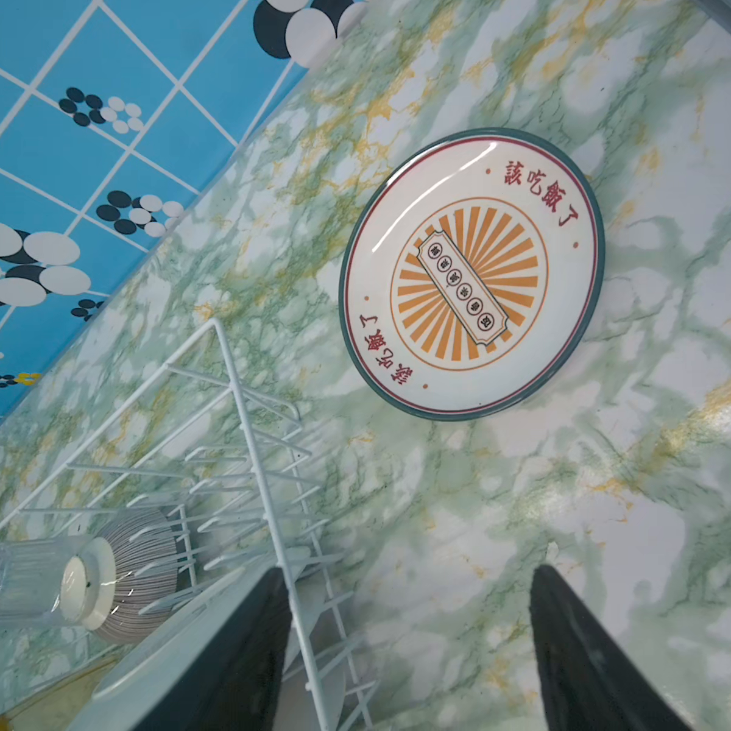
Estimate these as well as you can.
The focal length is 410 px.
Input: Should the jaws be shifted right to match up with the rack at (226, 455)?
Output: No.
Input: Depth reading at the rack? I need it in cm. Reply in plain English.
Output: Approximately 40.9 cm.
